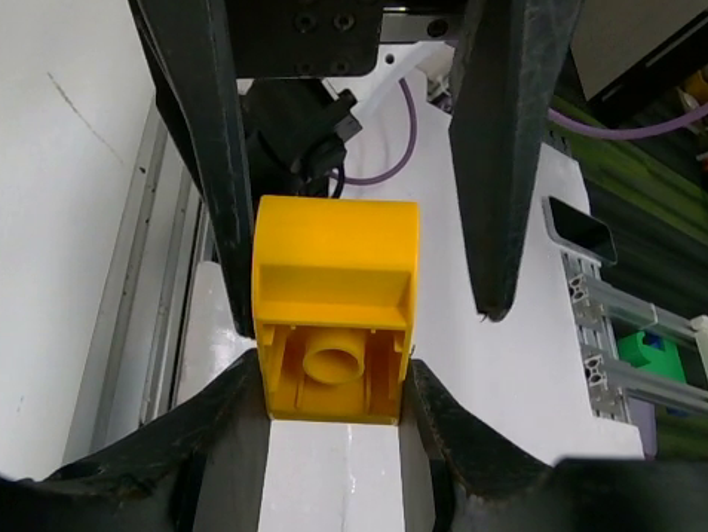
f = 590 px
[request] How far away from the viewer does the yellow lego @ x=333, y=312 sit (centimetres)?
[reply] 11.8 centimetres
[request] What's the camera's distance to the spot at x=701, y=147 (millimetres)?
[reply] 4120 millimetres
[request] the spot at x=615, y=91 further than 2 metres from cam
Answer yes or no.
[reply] yes
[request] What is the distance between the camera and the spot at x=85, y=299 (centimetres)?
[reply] 42.9 centimetres
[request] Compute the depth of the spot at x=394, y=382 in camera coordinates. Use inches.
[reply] 5.2 inches
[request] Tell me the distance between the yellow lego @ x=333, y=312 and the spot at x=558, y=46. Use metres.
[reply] 0.068 metres
